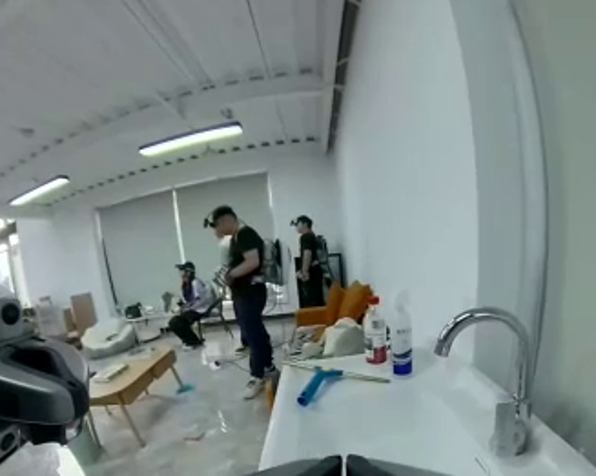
Query: Is the surface at [385, 378] further back in the scene than the surface at [356, 172]? True or false?
Result: false
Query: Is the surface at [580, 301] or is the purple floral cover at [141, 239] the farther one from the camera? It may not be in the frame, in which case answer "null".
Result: null
Query: Find the curved faucet. Give the pixel, then the depth in cm. It may not be in the frame, in which case answer "null".
Result: [511, 429], 26.5 centimeters
